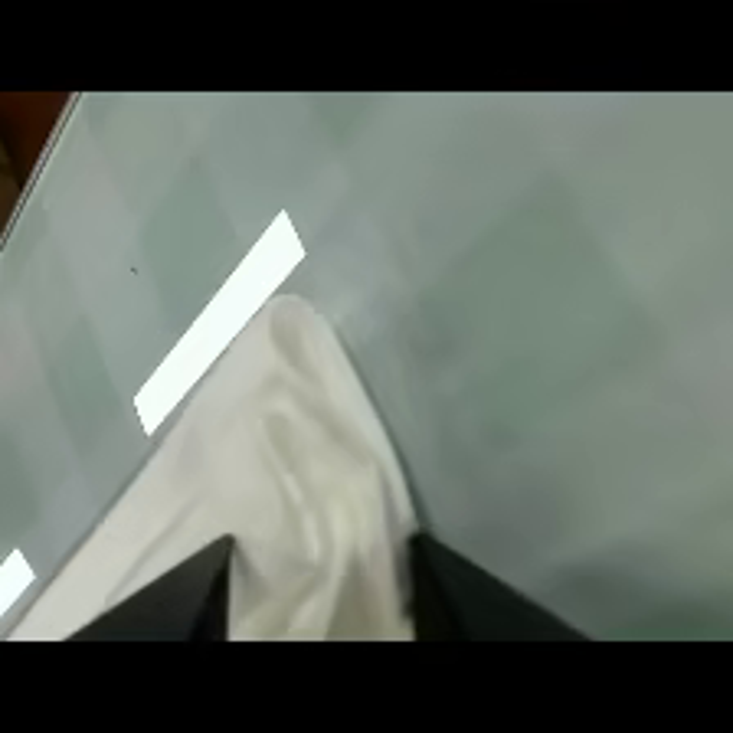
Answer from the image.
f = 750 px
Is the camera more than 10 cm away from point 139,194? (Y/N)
Y

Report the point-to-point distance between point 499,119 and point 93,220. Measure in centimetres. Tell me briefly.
Best guess: 15.4 cm.

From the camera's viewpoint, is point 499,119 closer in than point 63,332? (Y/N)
Y

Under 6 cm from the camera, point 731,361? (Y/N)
N

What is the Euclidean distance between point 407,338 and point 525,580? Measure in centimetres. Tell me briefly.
Around 6.0 cm, point to point.

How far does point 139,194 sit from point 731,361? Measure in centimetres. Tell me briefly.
Just about 17.6 cm.

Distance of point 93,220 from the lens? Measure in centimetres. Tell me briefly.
Depth: 25.5 cm.

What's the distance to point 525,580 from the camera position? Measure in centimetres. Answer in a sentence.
It's roughly 16.0 cm from the lens.

